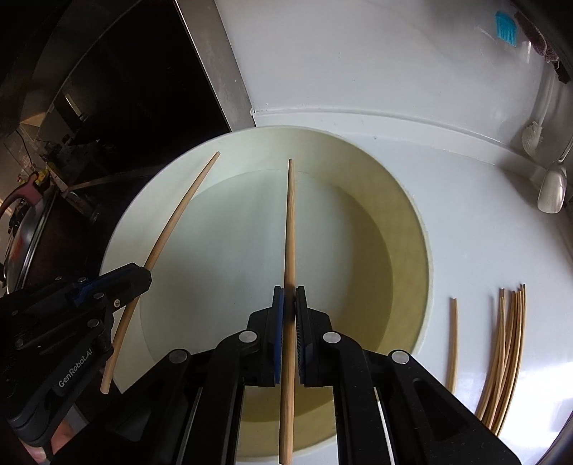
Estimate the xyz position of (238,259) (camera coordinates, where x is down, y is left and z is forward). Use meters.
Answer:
(0.015, 0.045, 0.198)

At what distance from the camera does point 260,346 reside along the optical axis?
75mm

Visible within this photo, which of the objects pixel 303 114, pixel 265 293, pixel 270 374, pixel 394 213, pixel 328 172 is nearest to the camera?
pixel 270 374

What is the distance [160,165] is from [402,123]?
408 mm

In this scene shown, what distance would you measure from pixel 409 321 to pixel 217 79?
0.995 feet

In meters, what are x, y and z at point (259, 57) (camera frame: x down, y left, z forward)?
(-0.250, 0.038, 0.214)

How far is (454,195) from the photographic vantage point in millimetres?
218

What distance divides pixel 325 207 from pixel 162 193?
7.08 inches

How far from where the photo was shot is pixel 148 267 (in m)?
0.128

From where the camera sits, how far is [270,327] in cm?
8.5

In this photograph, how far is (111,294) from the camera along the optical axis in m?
0.088

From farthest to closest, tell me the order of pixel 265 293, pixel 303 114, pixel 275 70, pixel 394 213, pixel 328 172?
1. pixel 303 114
2. pixel 275 70
3. pixel 328 172
4. pixel 265 293
5. pixel 394 213

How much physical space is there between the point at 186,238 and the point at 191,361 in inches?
7.20

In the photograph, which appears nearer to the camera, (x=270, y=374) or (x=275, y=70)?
(x=270, y=374)

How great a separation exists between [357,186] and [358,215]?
2.6 cm

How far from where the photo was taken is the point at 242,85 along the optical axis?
252mm

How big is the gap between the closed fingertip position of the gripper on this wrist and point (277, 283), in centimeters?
5.3

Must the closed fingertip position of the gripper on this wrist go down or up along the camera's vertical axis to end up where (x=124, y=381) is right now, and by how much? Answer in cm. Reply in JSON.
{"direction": "down", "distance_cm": 8.0}

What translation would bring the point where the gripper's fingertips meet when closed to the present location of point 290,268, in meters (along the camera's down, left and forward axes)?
(-0.021, 0.000, 0.003)

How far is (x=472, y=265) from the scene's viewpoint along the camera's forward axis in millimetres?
176

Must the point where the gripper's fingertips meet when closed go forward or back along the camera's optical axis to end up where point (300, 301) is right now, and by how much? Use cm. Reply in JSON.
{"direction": "back", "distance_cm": 2.5}

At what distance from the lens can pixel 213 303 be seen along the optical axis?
0.181m

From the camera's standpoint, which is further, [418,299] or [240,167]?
[240,167]

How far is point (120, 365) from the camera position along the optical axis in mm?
126

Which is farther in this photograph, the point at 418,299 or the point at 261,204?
the point at 261,204

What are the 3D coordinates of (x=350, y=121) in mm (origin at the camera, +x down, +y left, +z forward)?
(-178, -92, 274)

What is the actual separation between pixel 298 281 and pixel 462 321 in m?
0.171
